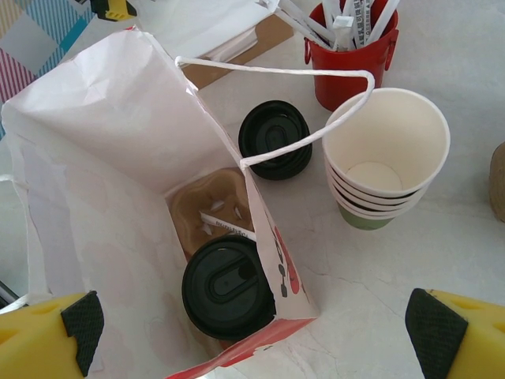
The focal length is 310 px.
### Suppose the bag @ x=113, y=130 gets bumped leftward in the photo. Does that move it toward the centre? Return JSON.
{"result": "no"}

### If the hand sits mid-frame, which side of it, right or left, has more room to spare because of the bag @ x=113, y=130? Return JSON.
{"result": "right"}

